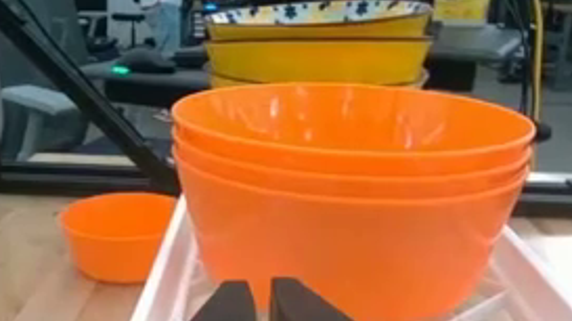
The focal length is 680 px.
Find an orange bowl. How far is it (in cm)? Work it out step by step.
Location: (392, 257)
Edge pixels: (198, 240), (489, 253)
Apparent span = √((489 - 198)² + (253 - 240)²) = 291 px
Real span ≈ 8.6 cm
Distance = focal length × real span / apparent span = 680 × 8.6 / 291 = 20.1 cm
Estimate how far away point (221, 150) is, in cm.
19.5
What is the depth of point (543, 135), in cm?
131.2
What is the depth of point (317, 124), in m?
0.28
